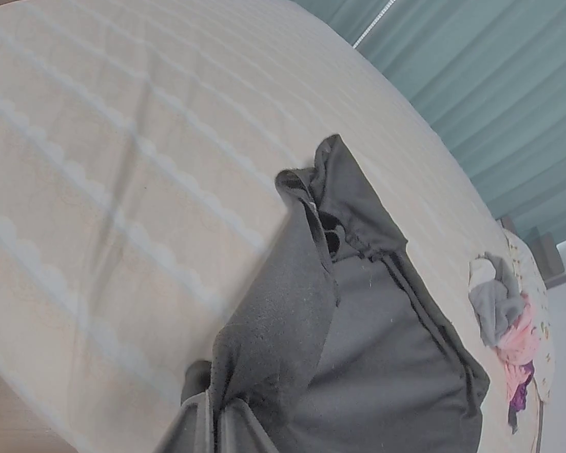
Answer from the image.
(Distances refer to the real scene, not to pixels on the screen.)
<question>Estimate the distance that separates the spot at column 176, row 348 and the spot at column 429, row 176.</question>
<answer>30.5 inches</answer>
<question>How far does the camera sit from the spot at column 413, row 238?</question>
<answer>18.5 inches</answer>
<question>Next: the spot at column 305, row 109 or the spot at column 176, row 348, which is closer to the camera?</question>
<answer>The spot at column 176, row 348</answer>
